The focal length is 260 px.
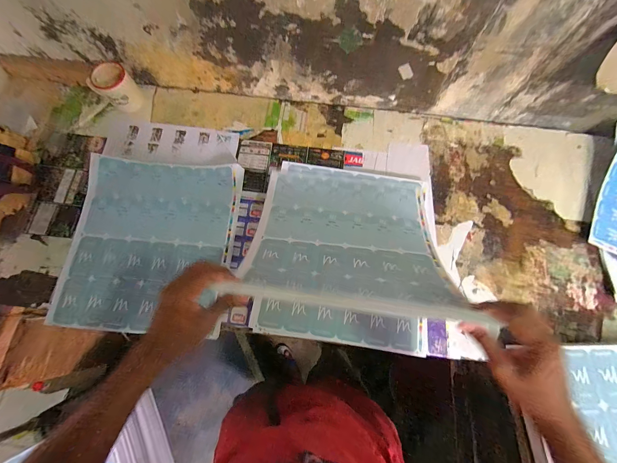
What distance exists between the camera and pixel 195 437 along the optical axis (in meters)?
1.069

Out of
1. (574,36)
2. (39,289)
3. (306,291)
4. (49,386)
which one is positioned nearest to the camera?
(306,291)

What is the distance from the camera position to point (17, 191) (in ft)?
2.064

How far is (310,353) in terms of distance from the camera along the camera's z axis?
4.337 ft

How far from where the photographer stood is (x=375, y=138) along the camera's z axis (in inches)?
27.49

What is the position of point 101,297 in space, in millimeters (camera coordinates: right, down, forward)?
(-452, 144, 574)

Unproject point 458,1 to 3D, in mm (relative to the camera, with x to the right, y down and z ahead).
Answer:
(276, -424, 485)

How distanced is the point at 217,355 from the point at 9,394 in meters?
1.232

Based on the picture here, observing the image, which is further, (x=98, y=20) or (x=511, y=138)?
(x=511, y=138)

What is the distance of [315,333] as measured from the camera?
21.23 inches

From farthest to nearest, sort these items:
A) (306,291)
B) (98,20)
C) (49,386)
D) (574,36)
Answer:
(49,386)
(98,20)
(574,36)
(306,291)

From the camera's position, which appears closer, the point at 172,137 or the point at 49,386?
the point at 172,137

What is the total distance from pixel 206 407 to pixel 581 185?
1474 mm

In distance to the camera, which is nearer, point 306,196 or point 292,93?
point 306,196

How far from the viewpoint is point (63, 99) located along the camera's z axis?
713 mm

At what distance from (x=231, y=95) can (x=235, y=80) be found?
0.053 metres

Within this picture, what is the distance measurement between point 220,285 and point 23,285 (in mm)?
665

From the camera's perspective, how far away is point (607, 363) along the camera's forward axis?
1.619 feet

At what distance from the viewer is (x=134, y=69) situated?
2.269ft

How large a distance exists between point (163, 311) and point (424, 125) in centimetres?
73.8

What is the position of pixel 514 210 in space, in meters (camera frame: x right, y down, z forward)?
(0.506, -0.053, 0.648)

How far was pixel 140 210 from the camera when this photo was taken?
0.627m

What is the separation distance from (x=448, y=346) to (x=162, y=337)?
53.9 centimetres
